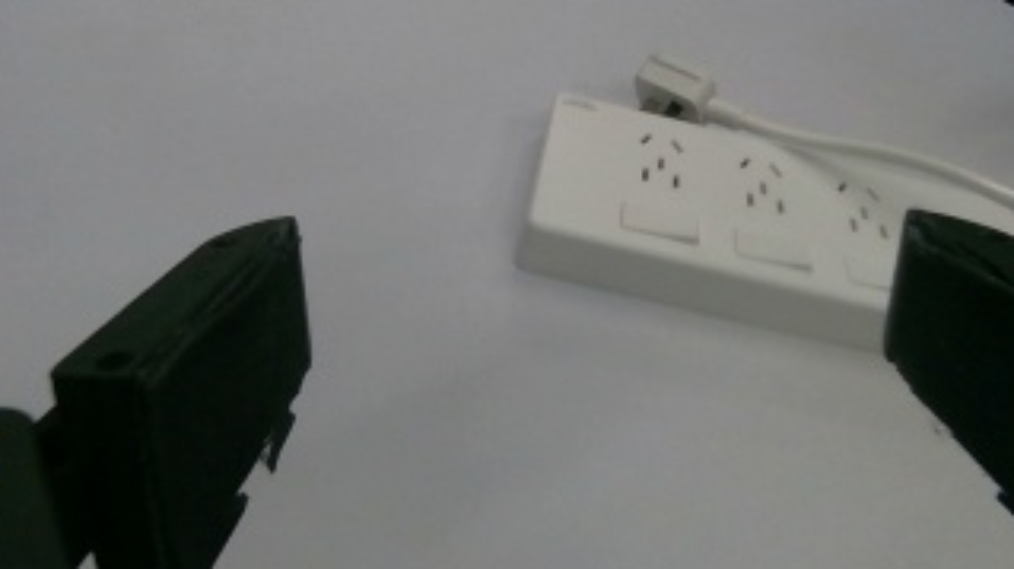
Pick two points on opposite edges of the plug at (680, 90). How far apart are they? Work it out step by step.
Real span ≈ 3.5 cm
Opposite edges: (636, 76), (709, 100)
Span in the image = √((709 − 636)² + (100 − 76)²) = 77 px
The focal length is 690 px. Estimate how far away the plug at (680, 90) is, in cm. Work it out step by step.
Distance = focal length × real span / span in the image = 690 × 3.5 / 77 = 31.4 cm
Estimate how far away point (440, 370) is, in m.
0.225
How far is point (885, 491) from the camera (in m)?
0.223
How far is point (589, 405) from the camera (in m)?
0.226
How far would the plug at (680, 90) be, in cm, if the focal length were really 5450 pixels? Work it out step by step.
Distance = focal length × real span / span in the image = 5450 × 3.5 / 77 = 247.7 cm
